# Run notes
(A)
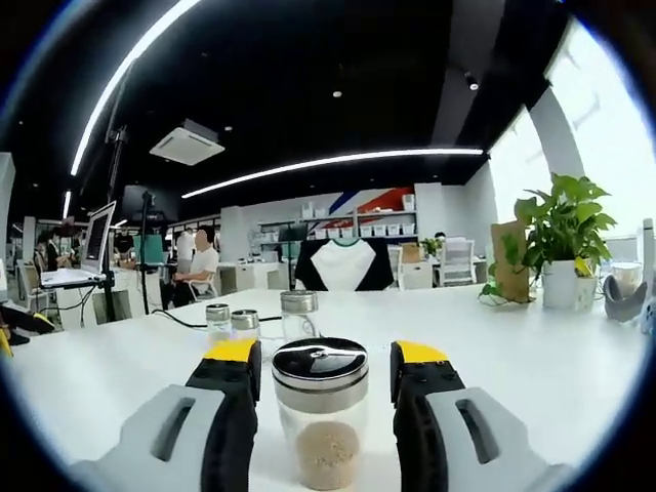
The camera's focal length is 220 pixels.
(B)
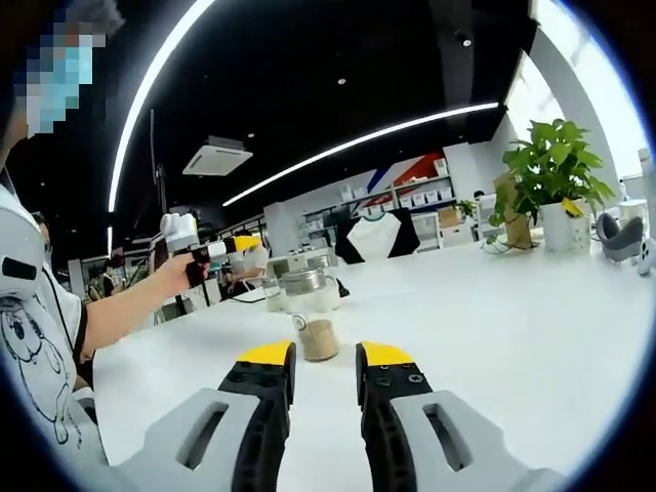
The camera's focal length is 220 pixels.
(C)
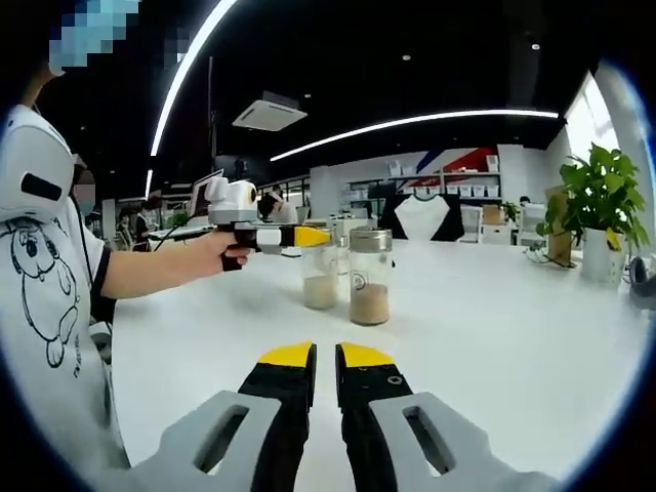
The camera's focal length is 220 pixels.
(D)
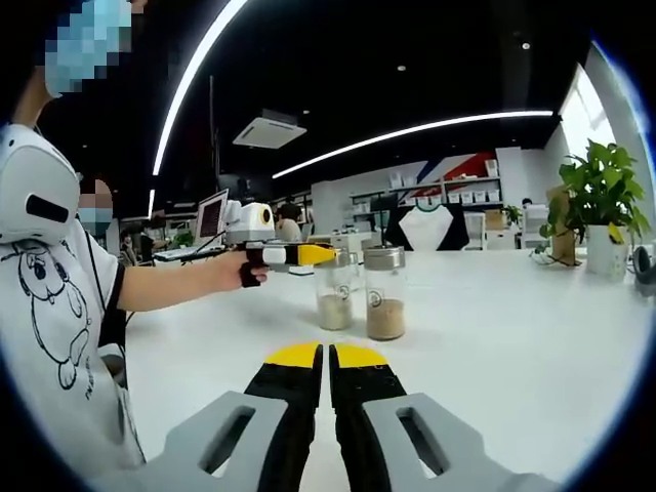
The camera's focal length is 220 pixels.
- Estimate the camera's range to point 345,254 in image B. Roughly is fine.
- 1.2 m
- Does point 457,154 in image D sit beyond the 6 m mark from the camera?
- No
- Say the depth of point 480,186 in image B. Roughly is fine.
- 3.8 m
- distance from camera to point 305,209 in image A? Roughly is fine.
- 5.5 m
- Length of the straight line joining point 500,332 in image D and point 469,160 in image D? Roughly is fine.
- 5.3 m
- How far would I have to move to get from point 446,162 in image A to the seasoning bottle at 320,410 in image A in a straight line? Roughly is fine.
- 5.3 m
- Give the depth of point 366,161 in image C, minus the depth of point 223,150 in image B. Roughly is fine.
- 2.4 m
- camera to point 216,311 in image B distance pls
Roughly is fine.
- 0.7 m
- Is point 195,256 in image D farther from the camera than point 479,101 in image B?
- No
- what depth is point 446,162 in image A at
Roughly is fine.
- 4.1 m
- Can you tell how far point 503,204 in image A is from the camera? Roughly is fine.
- 2.7 m
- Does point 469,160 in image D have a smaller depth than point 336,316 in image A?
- No
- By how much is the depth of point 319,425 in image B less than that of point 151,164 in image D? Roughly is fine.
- 3.1 m
